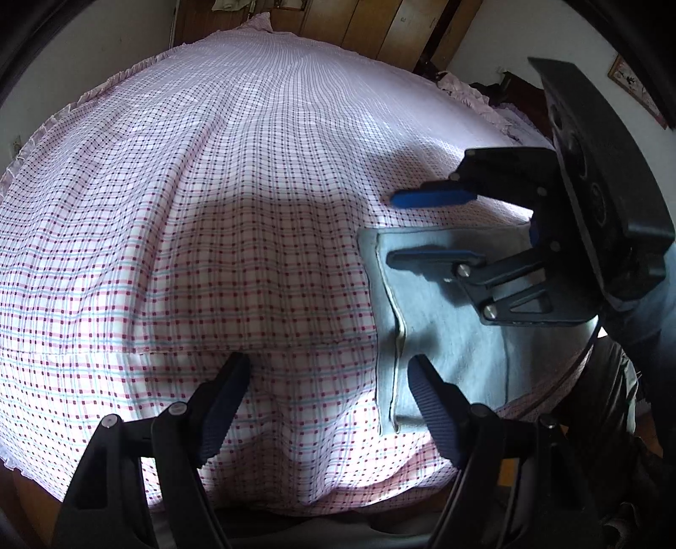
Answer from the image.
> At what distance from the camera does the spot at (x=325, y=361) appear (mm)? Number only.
121
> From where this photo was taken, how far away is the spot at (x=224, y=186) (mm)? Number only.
152
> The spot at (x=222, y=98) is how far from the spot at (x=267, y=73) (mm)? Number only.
154
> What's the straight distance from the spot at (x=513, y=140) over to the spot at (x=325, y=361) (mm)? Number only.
1366
